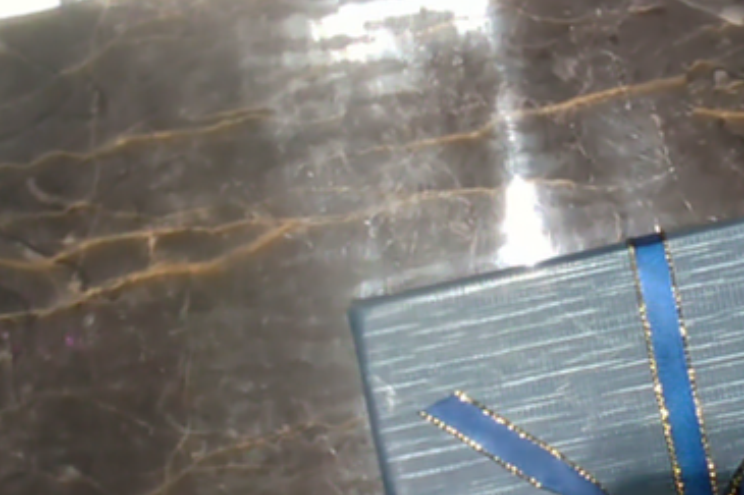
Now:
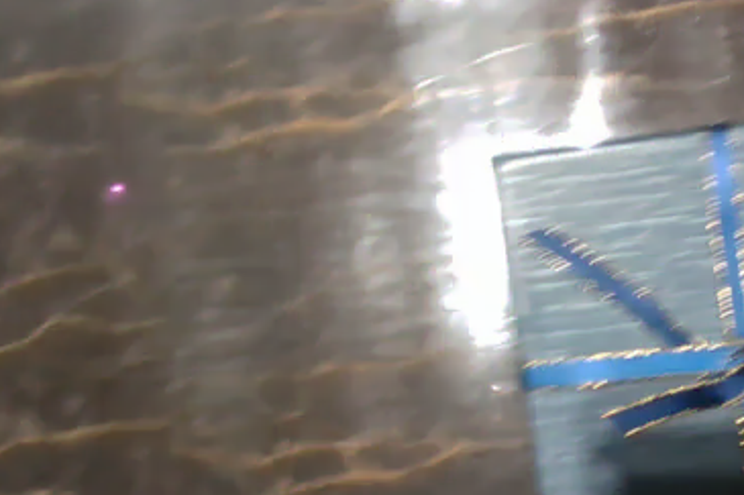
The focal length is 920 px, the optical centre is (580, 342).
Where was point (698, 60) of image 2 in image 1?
[631, 154]
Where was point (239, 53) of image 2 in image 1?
[75, 193]
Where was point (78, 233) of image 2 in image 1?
out of view
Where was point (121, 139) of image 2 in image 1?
out of view
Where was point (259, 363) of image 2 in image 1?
out of view
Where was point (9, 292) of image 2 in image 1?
out of view
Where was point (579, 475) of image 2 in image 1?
out of view
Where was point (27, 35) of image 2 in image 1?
out of view
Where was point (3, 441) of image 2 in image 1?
out of view
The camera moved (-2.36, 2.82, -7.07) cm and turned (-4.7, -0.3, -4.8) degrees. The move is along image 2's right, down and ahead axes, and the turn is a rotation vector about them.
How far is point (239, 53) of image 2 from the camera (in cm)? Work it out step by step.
In image 1: (75, 193)
Lens distortion: small
Without the rotation = (75, 193) rotated by (4.7, 0.3, 4.8) degrees = (89, 72)
Disparity in x = 89 - 239 = -150 px
Pixels from centre = 89 - 580 = -491 px
Depth = (focal length · move right - pixels from centre · move ahead) / disparity = (920 · (-2.36) - (-491) · (-7.07)) / (-150) = (-2171.2 - 3471.37) / (-150) = -5642.57 / (-150) = 37.6 cm
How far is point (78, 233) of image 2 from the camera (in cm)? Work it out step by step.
In image 1: out of view, so can't triangulate
Estimated depth ≈ 37.8 cm
